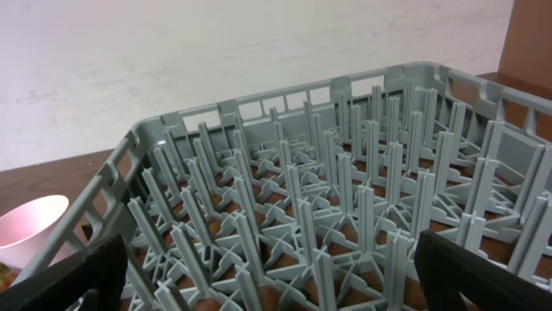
Distance from the jaw tips to the pale pink cup seen at x=28, y=224 along the approach axis (cm)? No need to be exact. Leave out the unit. 18
The pale pink cup seen at x=28, y=224 is on the left or the right of the end effector? left
